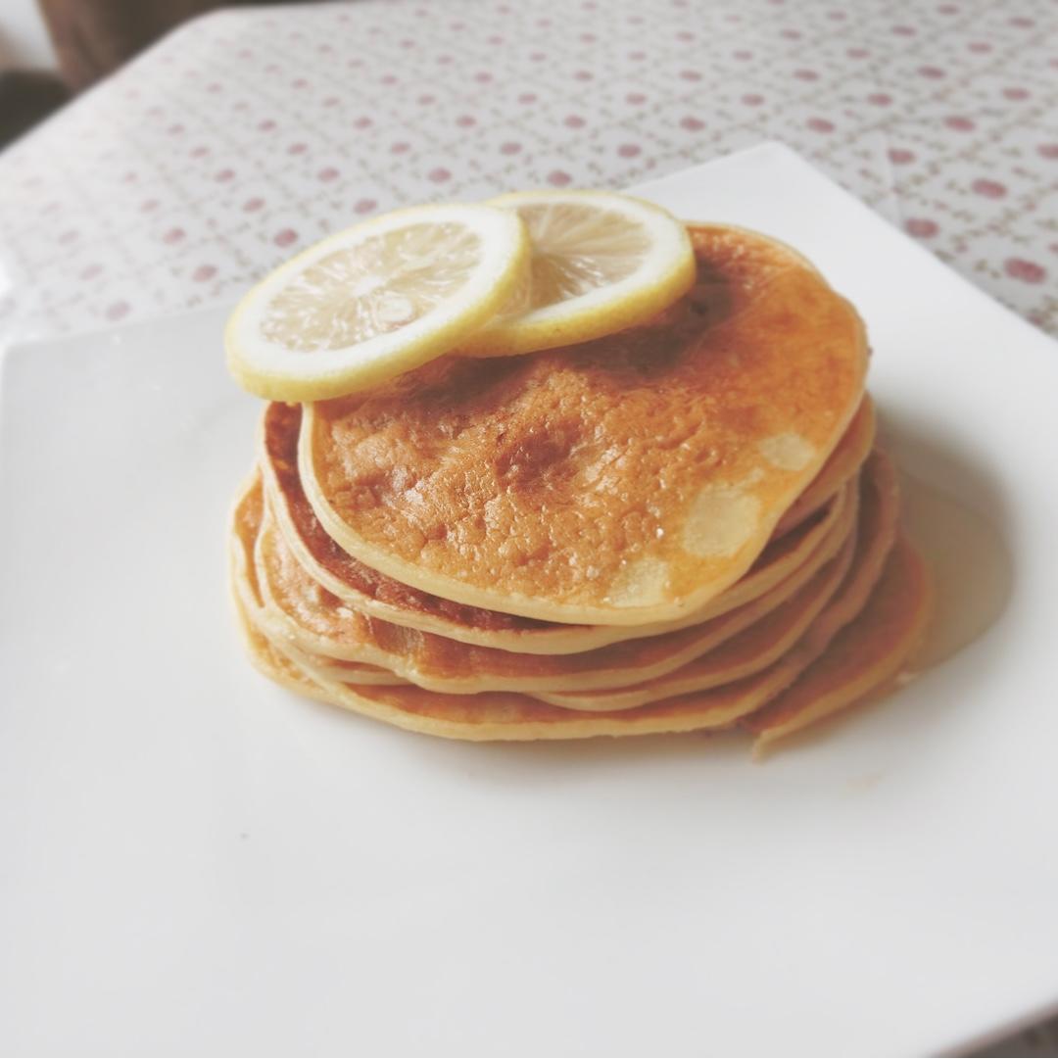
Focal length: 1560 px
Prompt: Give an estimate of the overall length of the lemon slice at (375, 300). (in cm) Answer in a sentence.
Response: The span of the lemon slice at (375, 300) along its longest direction is 6.1 cm.

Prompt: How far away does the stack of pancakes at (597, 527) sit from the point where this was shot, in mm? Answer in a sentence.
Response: The depth of the stack of pancakes at (597, 527) is 262 mm.

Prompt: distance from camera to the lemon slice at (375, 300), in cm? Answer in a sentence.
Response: From where the picture was taken, the lemon slice at (375, 300) is about 29.5 cm away.

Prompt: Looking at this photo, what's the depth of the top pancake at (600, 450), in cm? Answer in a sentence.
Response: The distance from the camera to the top pancake at (600, 450) is 27.2 cm.

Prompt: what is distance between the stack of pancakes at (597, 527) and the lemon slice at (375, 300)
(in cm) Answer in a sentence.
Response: The actual distance between the stack of pancakes at (597, 527) and the lemon slice at (375, 300) is close to 6.7 cm.

